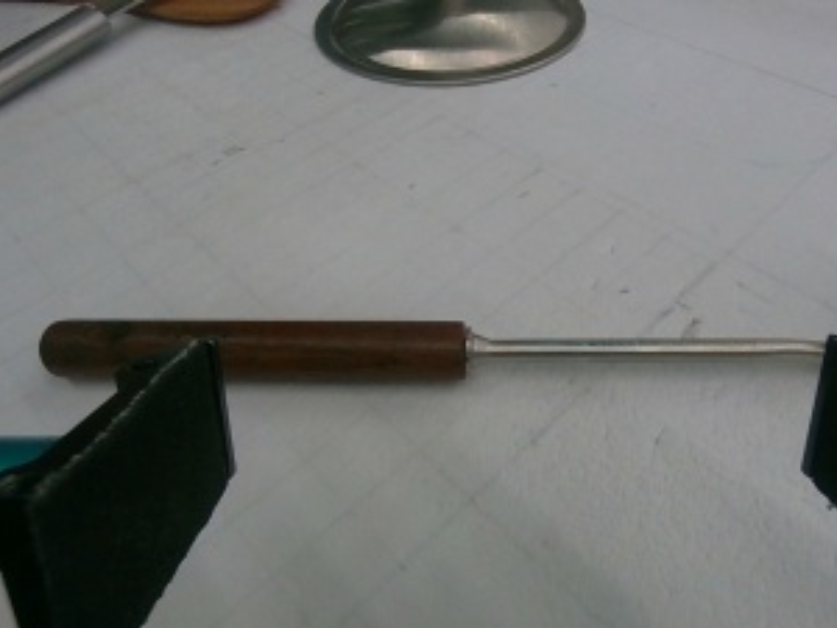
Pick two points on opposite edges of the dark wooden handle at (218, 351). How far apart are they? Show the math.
Real size: about 12.2 cm
Endpoints: (40, 351), (464, 351)
Size in the image = 464 - 40 = 424 px
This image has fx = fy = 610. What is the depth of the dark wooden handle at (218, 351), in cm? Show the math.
Depth = focal length * real size / size in the image = 610 * 12.2 / 424 = 17.6 cm
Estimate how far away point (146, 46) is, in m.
0.330
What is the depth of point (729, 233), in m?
0.216
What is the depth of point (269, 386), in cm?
18.1
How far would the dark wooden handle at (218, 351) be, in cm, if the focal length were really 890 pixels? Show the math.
Depth = focal length * real size / size in the image = 890 * 12.2 / 424 = 25.6 cm
